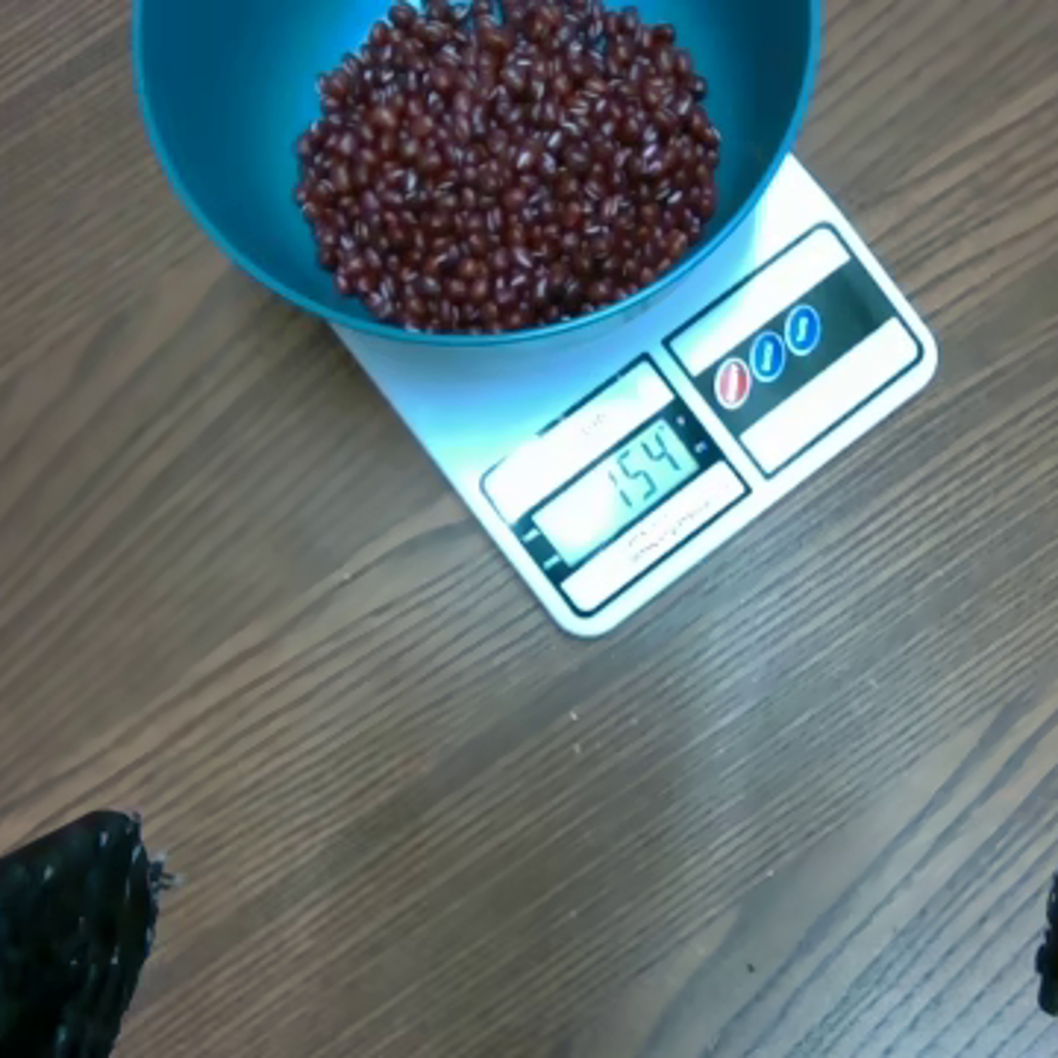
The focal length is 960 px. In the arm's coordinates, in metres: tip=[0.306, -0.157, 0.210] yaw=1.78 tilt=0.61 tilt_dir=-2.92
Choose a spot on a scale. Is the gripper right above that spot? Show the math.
Scale: at (818, 398)
Spot straight below the gripper: (617, 737)
Error right in the image ~ 0.063 m
Error up in the image ~ 0.108 m
Image right, in the arm's axes = (cos(yaw), sin(yaw)) = (cos(1.78), sin(1.78)) = (-0.208, 0.978)
Image up, in the arm's axes = (-sin(yaw), cos(yaw)) = (-0.978, -0.208)
Move = error right * image right + error up * image up = 0.063 * (-0.208, 0.978) + 0.108 * (-0.978, -0.208) = (-0.119, 0.039) m
Target = tip + move = (0.306, -0.157) + (-0.119, 0.039) = (0.187, -0.118) m
Distance to move = sqrt((-0.119)**2 + 0.039**2) = 0.125 m
Lined up (within 0.02 m)? 0.125 >= 0.02, so no
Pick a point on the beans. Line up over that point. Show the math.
Beans: at (512, 148)
Spot straight below the gripper: (617, 737)
Error right in the image ~ -0.032 m
Error up in the image ~ 0.166 m
Image right, in the arm's axes = (cos(yaw), sin(yaw)) = (cos(1.78), sin(1.78)) = (-0.208, 0.978)
Image up, in the arm's axes = (-sin(yaw), cos(yaw)) = (-0.978, -0.208)
Move = error right * image right + error up * image up = -0.032 * (-0.208, 0.978) + 0.166 * (-0.978, -0.208) = (-0.156, -0.066) m
Target = tip + move = (0.306, -0.157) + (-0.156, -0.066) = (0.150, -0.223) m
Distance to move = sqrt((-0.156)**2 + (-0.066)**2) = 0.169 m
Lined up to begin with (within 0.02 m)? 0.169 >= 0.02, so no
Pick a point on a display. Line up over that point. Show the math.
Display: at (630, 468)
Spot straight below the gripper: (617, 737)
Error right in the image ~ 0.003 m
Error up in the image ~ 0.084 m
Image right, in the arm's axes = (cos(yaw), sin(yaw)) = (cos(1.78), sin(1.78)) = (-0.208, 0.978)
Image up, in the arm's axes = (-sin(yaw), cos(yaw)) = (-0.978, -0.208)
Move = error right * image right + error up * image up = 0.003 * (-0.208, 0.978) + 0.084 * (-0.978, -0.208) = (-0.083, -0.015) m
Target = tip + move = (0.306, -0.157) + (-0.083, -0.015) = (0.223, -0.172) m
Distance to move = sqrt((-0.083)**2 + (-0.015)**2) = 0.084 m
Lined up to begin with (within 0.02 m)? 0.084 >= 0.02, so no
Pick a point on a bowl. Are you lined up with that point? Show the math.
Bowl: at (204, 177)
Spot straight below the gripper: (617, 737)
Error right in the image ~ -0.105 m
Error up in the image ~ 0.141 m
Image right, in the arm's axes = (cos(yaw), sin(yaw)) = (cos(1.78), sin(1.78)) = (-0.208, 0.978)
Image up, in the arm's axes = (-sin(yaw), cos(yaw)) = (-0.978, -0.208)
Move = error right * image right + error up * image up = -0.105 * (-0.208, 0.978) + 0.141 * (-0.978, -0.208) = (-0.116, -0.132) m
Target = tip + move = (0.306, -0.157) + (-0.116, -0.132) = (0.190, -0.289) m
Distance to move = sqrt((-0.116)**2 + (-0.132)**2) = 0.176 m
Lined up (within 0.02 m)? 0.176 >= 0.02, so no
